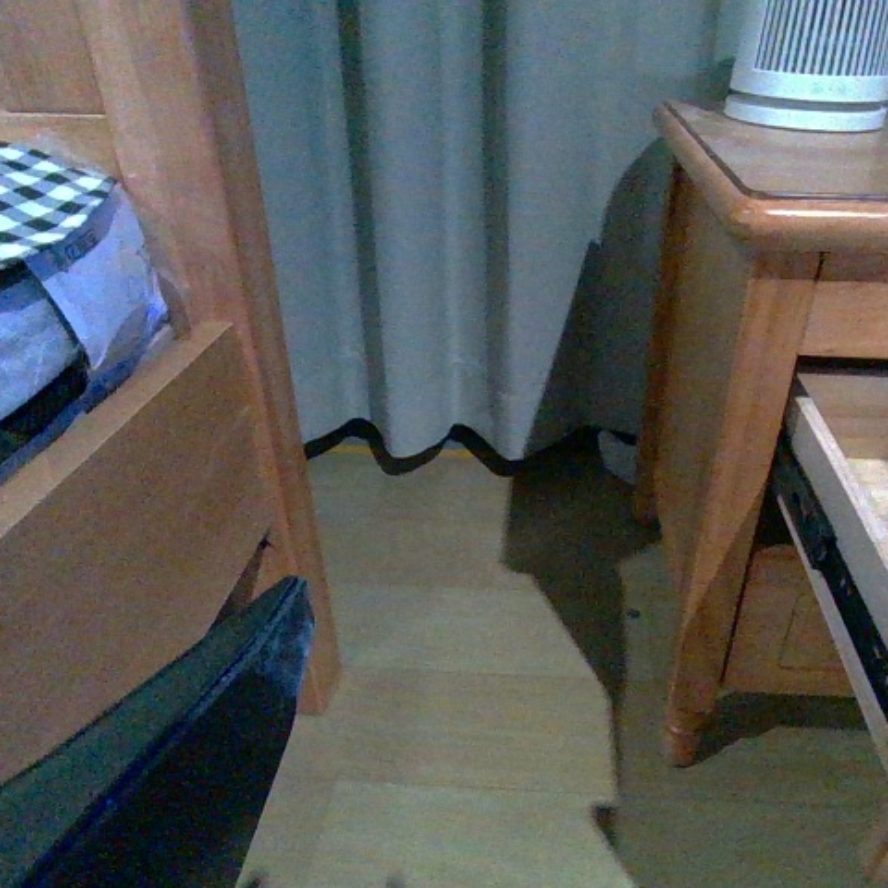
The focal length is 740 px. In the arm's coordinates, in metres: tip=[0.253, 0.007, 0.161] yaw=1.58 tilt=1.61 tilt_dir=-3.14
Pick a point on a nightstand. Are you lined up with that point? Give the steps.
Nightstand: pixel (761, 206)
Where the gripper would land if lowered vertically: below the image
Error right in the image ≈ 0.108 m
Error up in the image ≈ 0.311 m
Image right, in the arm's axes = (cos(yaw), sin(yaw)) = (cos(1.58), sin(1.58)) = (-0.009, 1.000)
Image up, in the arm's axes = (-sin(yaw), cos(yaw)) = (-1.000, -0.009)
Move = error right × image right + error up × image up = 0.108 × (-0.009, 1.000) + 0.311 × (-1.000, -0.009) = (-0.312, 0.105) m
New position = tip + move = (0.253, 0.007) + (-0.312, 0.105) = (-0.059, 0.112) m
Distance to move = √((-0.312)² + 0.105²) = 0.329 m
Lined up (within 0.02 m)? 0.329 ≥ 0.02, so no
